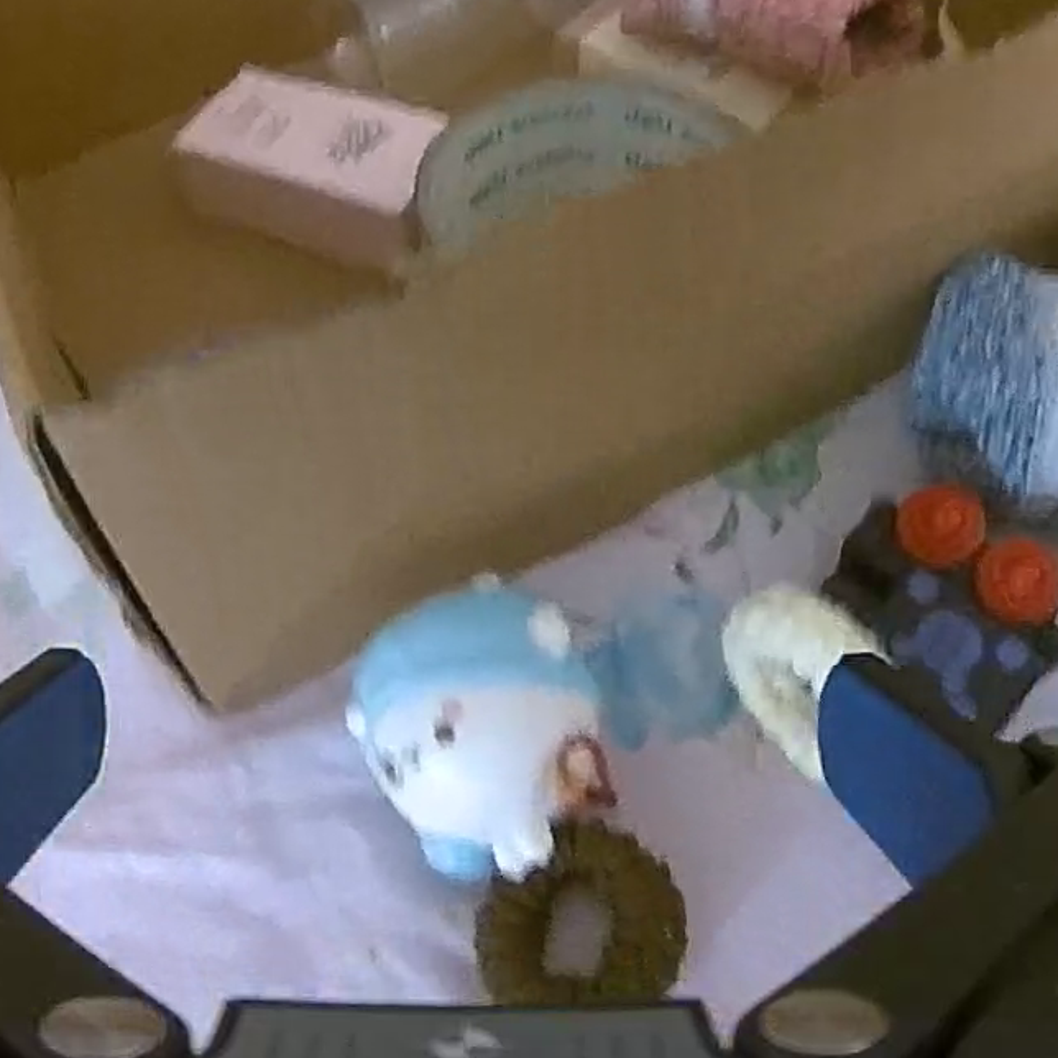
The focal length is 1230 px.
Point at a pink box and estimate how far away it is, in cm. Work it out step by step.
Location: (306, 153)
Edges: (285, 241), (323, 83)
Apparent size = sqrt((323 - 285)^2 + (241 - 83)^2) = 163 px
Actual size: about 4.7 cm
Distance from the camera = focal length * actual size / apparent size = 1230 * 4.7 / 163 = 35.5 cm
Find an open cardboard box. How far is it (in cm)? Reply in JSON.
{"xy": [561, 326], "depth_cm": 20.8}
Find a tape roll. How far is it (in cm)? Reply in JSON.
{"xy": [561, 153], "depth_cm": 32.4}
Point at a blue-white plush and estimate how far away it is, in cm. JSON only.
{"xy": [478, 728], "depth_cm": 20.7}
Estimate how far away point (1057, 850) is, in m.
0.08
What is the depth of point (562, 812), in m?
0.21
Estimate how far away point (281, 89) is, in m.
0.35
